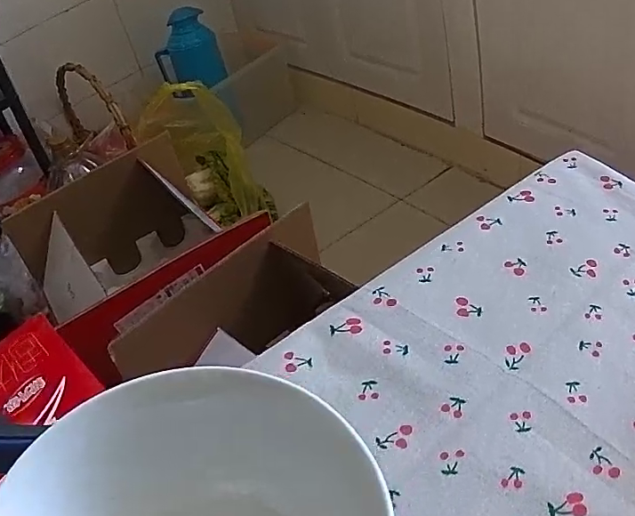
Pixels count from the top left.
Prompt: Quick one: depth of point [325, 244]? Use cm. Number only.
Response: 134.0

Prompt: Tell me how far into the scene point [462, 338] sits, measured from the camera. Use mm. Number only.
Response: 341

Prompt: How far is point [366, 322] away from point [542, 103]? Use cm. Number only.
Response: 95.1

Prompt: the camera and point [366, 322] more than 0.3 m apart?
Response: yes

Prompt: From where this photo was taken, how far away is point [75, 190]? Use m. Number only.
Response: 0.985

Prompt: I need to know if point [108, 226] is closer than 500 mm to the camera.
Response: no

